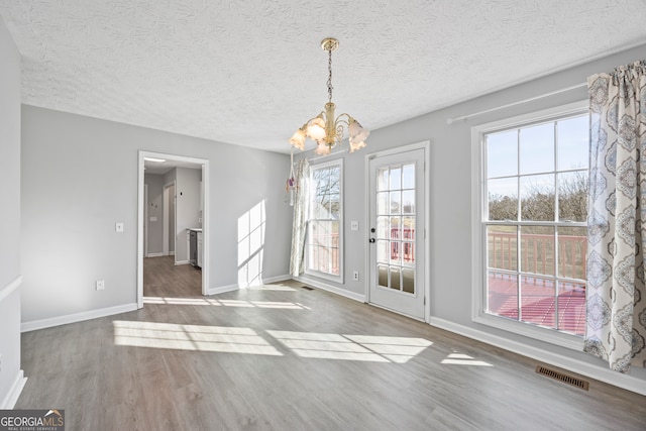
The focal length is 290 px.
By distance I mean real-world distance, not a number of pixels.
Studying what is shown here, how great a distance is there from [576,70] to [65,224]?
539cm

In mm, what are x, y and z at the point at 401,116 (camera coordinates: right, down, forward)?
(968, -1224, 3547)

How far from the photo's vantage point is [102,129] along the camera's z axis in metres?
3.63

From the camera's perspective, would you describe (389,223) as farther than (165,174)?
No

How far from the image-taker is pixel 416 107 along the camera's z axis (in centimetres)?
327

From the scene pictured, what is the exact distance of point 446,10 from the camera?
1.74 metres

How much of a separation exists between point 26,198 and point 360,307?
4163mm

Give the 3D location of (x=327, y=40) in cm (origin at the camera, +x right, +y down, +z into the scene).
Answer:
(3, -122, 200)

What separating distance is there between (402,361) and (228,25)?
2920 mm

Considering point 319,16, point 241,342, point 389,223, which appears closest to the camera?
point 319,16

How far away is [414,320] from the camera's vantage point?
350cm

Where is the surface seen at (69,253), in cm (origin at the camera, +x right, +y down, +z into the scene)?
(-302, 46, 341)

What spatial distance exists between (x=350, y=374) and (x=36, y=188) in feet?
12.8

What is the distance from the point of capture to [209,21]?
6.04 feet

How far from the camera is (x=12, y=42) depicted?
202 cm

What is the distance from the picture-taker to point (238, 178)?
4.91 m

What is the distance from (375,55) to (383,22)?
0.36 meters

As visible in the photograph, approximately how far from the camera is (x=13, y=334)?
6.66 ft

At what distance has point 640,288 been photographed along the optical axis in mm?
2016

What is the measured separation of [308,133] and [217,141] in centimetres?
326

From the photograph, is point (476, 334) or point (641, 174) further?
point (476, 334)

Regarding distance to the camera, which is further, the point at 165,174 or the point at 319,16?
the point at 165,174

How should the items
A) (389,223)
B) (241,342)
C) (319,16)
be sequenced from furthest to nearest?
(389,223) → (241,342) → (319,16)
